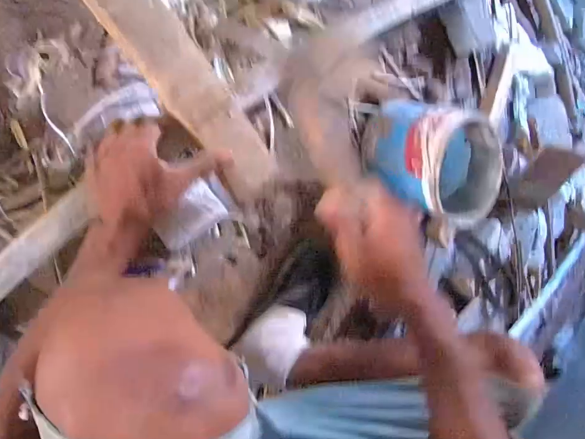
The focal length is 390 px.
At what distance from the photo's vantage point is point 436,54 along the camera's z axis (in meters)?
0.730

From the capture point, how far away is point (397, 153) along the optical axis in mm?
607

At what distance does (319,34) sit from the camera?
0.606 metres

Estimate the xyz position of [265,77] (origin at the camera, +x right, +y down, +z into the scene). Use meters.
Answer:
(-0.034, -0.231, 0.593)

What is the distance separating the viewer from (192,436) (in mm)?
144

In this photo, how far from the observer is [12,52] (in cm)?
39.3

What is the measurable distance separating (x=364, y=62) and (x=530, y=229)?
2.382 ft

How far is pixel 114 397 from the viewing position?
0.440ft

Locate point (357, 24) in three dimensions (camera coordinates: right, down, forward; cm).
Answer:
(13.2, -34.9, 62.2)

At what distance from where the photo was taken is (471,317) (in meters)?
0.887

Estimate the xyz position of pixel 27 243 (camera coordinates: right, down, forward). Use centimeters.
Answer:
(-30.5, 2.2, 36.8)

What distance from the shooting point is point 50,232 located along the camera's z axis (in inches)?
15.01

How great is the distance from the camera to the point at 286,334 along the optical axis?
0.588 metres
